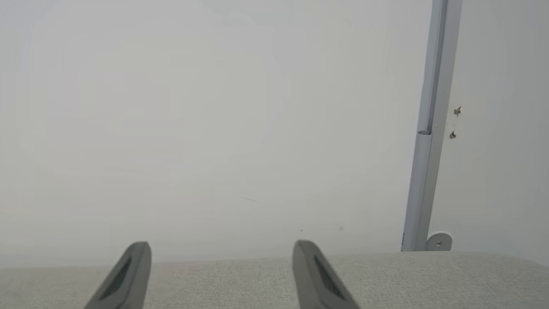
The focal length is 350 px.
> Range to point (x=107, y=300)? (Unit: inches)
2.9
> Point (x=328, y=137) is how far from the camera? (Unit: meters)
0.541
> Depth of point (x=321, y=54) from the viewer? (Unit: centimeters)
50.2
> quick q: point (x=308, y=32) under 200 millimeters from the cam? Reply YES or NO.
NO
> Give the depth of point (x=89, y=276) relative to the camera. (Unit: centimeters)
39.8
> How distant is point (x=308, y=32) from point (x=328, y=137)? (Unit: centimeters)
14.9
